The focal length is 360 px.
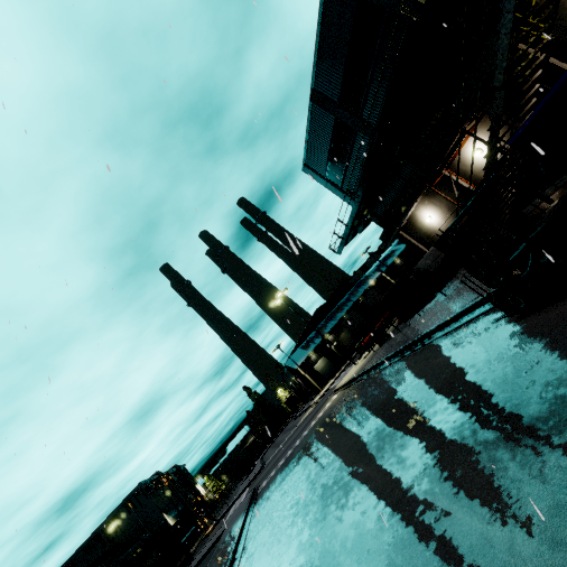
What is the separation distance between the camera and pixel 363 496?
8096mm

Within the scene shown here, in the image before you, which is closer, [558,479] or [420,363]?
[558,479]

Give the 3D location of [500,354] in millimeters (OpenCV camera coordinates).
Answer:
(4153, 1317, 7214)

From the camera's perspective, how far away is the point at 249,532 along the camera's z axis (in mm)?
18604

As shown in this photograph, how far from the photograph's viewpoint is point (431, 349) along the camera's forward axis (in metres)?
12.9

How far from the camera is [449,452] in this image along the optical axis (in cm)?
611

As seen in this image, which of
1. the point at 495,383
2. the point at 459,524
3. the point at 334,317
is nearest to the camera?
the point at 459,524

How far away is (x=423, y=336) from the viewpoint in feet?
48.6

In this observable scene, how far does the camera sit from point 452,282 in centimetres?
1994

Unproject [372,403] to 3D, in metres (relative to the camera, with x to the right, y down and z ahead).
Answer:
(3.58, 4.76, 15.07)

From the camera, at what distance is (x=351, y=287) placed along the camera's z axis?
242ft

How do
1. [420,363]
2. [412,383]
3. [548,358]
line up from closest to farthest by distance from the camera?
[548,358], [412,383], [420,363]

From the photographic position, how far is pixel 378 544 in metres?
5.98

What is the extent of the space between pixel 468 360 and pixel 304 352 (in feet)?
188

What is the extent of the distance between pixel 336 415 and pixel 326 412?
23.5ft

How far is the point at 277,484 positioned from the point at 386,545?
19.4 m

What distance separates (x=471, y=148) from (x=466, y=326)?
13686 millimetres

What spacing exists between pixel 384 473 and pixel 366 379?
1509 centimetres

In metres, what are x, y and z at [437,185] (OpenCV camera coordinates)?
(10.12, -6.58, 23.65)

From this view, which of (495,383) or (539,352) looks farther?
(495,383)

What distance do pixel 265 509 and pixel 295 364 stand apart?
4375 centimetres

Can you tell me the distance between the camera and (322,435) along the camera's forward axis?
71.2 feet

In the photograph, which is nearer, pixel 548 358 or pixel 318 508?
pixel 548 358
